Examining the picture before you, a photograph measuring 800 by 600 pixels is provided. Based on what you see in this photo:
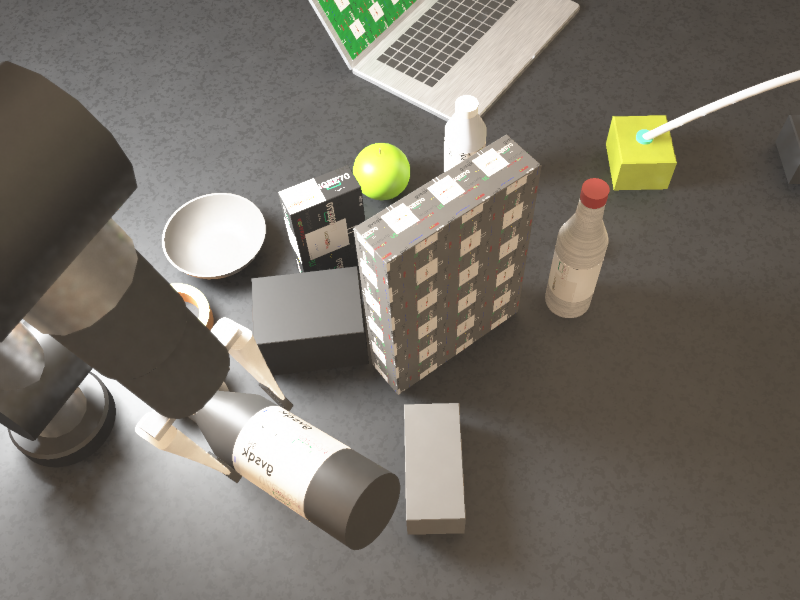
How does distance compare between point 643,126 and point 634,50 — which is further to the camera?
point 634,50

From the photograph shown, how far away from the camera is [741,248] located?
1.153m

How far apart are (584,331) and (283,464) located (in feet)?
1.945

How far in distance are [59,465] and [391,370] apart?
41.8cm

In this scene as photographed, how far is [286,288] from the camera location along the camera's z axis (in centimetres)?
104.4

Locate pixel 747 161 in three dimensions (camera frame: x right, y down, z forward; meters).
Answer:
(0.512, -0.204, 1.234)

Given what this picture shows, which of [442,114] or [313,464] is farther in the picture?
[442,114]

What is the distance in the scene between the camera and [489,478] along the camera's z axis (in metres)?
0.994

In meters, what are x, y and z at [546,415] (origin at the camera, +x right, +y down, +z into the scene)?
(0.181, 0.143, 1.034)

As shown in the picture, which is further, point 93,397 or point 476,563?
point 93,397

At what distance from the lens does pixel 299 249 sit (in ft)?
3.487

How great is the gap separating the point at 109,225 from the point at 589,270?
681mm

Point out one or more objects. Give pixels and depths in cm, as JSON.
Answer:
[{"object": "box", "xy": [324, 220], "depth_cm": 103.9}]

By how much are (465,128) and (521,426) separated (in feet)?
1.300

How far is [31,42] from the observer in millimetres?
1428

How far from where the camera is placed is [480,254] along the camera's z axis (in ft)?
3.017

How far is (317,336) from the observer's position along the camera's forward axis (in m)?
1.006

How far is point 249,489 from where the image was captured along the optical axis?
3.273 ft
